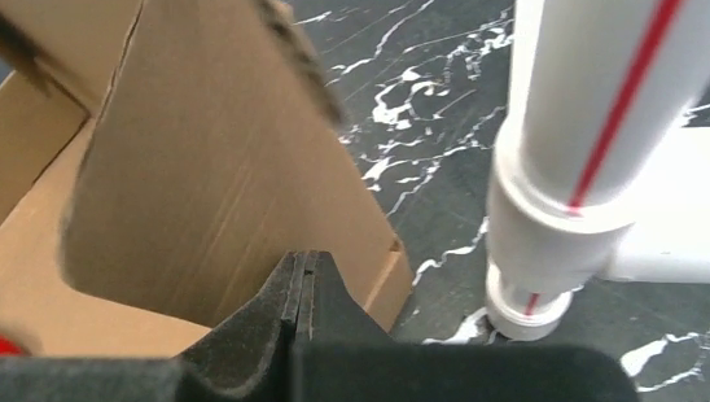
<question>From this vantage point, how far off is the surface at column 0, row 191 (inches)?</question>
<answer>13.7 inches</answer>
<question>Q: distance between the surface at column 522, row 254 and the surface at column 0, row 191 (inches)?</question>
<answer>13.5 inches</answer>
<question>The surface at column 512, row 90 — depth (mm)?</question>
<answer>306 millimetres</answer>
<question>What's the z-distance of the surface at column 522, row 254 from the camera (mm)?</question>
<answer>136 millimetres</answer>
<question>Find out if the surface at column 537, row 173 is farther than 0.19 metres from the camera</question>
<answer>No</answer>
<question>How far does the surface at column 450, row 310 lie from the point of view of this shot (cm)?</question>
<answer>28.4 centimetres</answer>
